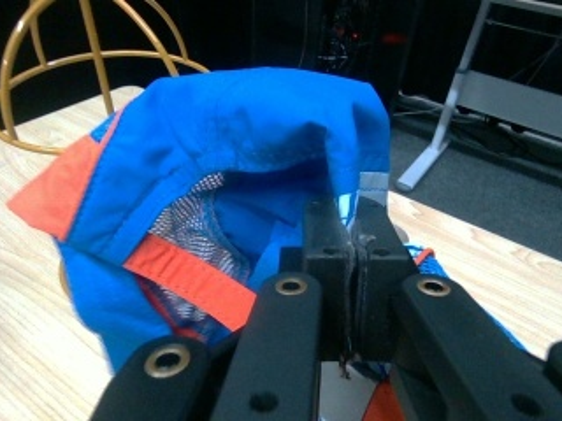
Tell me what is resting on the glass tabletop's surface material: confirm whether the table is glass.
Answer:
No, it looks like light wood.
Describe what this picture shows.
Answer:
A black gripper holds a piece of fabric with mesh and contrasting trim above a table, with a wire stand and a dark floor behind it.
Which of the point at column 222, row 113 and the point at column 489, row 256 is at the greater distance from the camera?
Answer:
the point at column 489, row 256
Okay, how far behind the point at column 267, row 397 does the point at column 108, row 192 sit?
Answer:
About 5.5 cm.
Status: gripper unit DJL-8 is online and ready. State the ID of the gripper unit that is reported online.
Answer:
DJL-8
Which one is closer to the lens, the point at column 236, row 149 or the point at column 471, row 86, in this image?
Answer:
Looks like the point at column 236, row 149.
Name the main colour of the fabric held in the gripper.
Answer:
Bright blue
